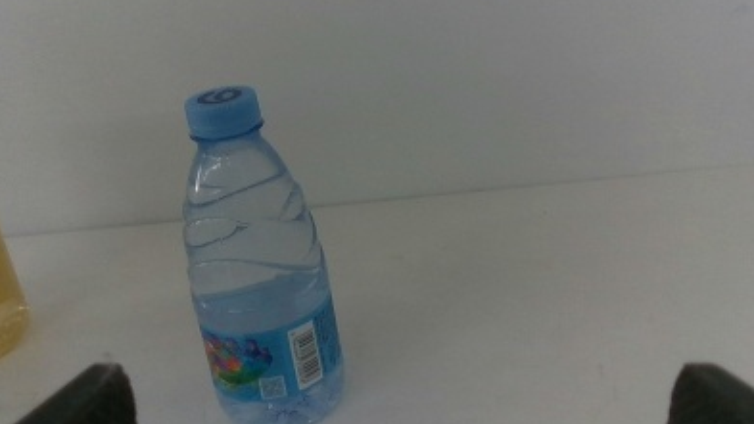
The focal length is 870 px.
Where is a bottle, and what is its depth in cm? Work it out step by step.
Position in the image: (259, 275)
Opposite edges: (189, 271), (321, 247)
Apparent size = √((321 − 189)² + (271 − 247)²) = 134 px
Actual size ≈ 6.1 cm
Distance from the camera = focal length × actual size ÷ apparent size = 870 × 6.1 ÷ 134 = 39.6 cm
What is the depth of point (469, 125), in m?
0.628
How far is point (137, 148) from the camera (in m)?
0.664
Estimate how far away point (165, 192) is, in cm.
67.8
